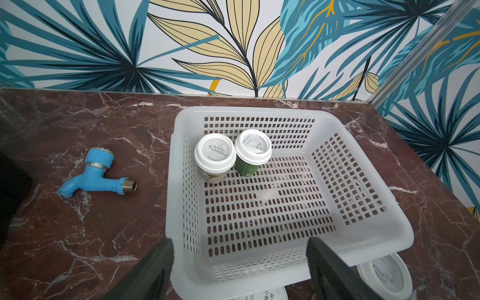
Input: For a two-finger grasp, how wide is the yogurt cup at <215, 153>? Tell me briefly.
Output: The yogurt cup at <215, 153>: about 6.7 centimetres.
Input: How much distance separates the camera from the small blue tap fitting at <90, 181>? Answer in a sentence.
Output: The small blue tap fitting at <90, 181> sits about 27.7 centimetres away.
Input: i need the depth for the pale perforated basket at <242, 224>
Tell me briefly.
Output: Approximately 30.3 centimetres.
